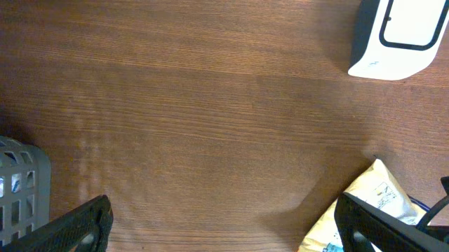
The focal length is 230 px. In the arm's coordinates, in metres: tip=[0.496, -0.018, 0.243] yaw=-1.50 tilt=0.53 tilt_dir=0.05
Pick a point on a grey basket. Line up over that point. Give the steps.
Grey basket: pixel (25, 168)
Where the gripper would land: (222, 160)
Gap right in the picture: about -0.252 m
Gap up in the picture: about -0.009 m
Picture right, in the arm's axes = (cos(yaw), sin(yaw)) = (cos(-1.50), sin(-1.50)) = (0.071, -0.997)
Picture up, in the arm's axes = (-sin(yaw), cos(yaw)) = (0.997, 0.071)
Move = gap right * picture right + gap up * picture up = -0.252 * (0.071, -0.997) + (-0.009) * (0.997, 0.071) = (-0.027, 0.251) m
New position = tip + move = (0.496, -0.018) + (-0.027, 0.251) = (0.469, 0.233) m
Distance to move = sqrt((-0.027)^2 + 0.251^2) = 0.252 m
Lined up already (within 0.02 m)? 0.252 >= 0.02, so no
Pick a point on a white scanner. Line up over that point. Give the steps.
White scanner: pixel (401, 24)
Where the gripper would land: (222, 160)
Gap right in the picture: about 0.225 m
Gap up in the picture: about 0.177 m
Picture right, in the arm's axes = (cos(yaw), sin(yaw)) = (cos(-1.50), sin(-1.50)) = (0.071, -0.997)
Picture up, in the arm's axes = (-sin(yaw), cos(yaw)) = (0.997, 0.071)
Move = gap right * picture right + gap up * picture up = 0.225 * (0.071, -0.997) + 0.177 * (0.997, 0.071) = (0.192, -0.212) m
New position = tip + move = (0.496, -0.018) + (0.192, -0.212) = (0.688, -0.230) m
Distance to move = sqrt(0.192^2 + (-0.212)^2) = 0.286 m
Lined up already (within 0.02 m)? 0.286 >= 0.02, so no
